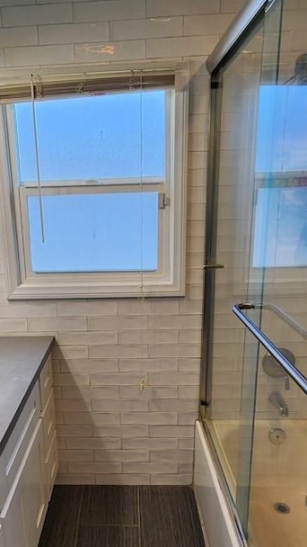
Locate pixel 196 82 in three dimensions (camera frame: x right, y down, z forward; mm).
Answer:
(170, -809, 1873)

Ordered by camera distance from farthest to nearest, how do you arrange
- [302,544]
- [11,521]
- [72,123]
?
[72,123]
[302,544]
[11,521]

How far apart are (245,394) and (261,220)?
0.73 m

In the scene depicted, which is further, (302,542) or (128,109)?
(128,109)

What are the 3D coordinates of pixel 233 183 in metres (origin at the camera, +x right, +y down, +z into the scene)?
(0.34, -0.38, 1.88)

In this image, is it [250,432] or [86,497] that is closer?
[250,432]

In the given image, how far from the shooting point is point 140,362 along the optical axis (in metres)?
2.08

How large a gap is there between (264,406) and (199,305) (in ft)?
1.83

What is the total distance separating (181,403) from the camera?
7.01 ft

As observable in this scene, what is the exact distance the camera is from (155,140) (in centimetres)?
195

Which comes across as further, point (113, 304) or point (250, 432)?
point (113, 304)

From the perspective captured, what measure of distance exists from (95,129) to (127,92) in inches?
8.3

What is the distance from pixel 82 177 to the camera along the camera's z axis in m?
1.95

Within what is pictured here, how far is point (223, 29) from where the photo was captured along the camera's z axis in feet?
6.09

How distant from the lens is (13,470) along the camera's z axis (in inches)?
53.4

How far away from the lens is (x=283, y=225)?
1.74 meters

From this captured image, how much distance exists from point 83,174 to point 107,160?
0.13m

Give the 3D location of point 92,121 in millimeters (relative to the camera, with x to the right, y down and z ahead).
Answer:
(-286, -685, 1918)

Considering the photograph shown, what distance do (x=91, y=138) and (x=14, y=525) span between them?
63.7 inches

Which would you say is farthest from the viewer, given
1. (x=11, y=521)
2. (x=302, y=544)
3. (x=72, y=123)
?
(x=72, y=123)

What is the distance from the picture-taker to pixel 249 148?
1781 mm

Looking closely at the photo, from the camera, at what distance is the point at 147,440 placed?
7.11 feet

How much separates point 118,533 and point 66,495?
38 centimetres
